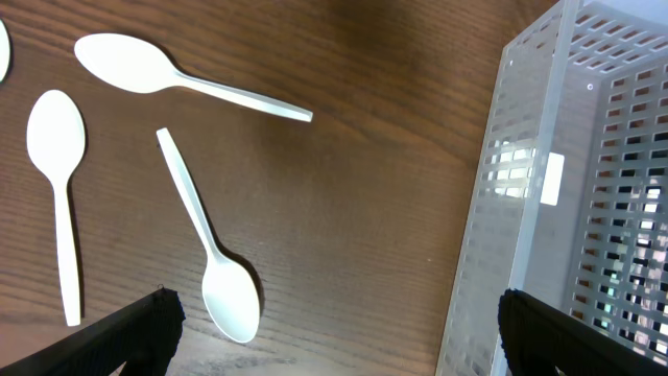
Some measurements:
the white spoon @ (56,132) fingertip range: 26.2 cm
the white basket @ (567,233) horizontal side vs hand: Right
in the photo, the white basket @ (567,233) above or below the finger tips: Above
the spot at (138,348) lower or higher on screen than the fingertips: Lower
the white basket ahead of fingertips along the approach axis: 18.2 cm
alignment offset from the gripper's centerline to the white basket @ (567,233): Right: 20.7 cm and down: 9.5 cm
